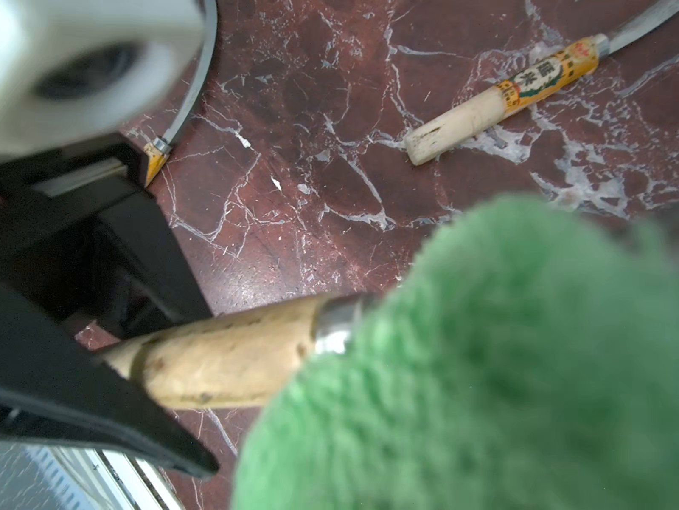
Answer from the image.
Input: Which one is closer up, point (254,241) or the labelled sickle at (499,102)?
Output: Closer: the labelled sickle at (499,102)
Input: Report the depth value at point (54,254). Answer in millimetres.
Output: I'd say 80 mm.
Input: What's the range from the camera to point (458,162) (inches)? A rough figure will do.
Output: That's 9 in.
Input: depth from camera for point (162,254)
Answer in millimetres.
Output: 97 mm.
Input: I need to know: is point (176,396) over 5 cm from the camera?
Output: yes
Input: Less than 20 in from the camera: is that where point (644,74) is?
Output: yes
